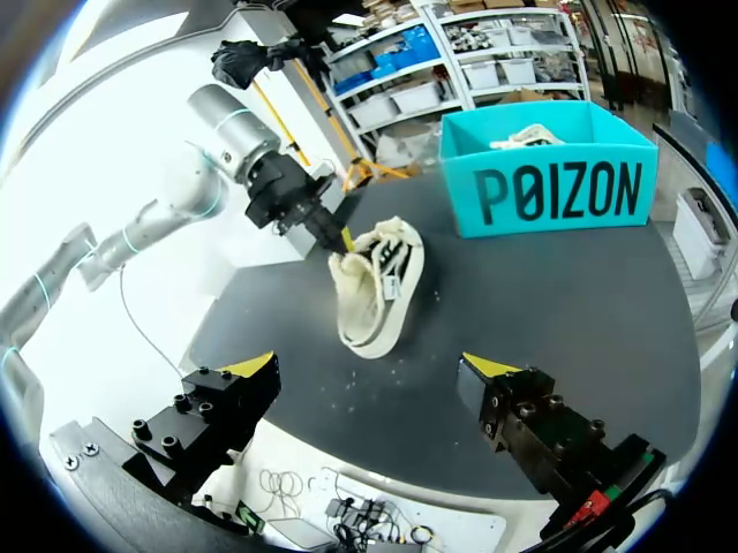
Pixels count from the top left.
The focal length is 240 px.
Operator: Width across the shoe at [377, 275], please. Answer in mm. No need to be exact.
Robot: 118
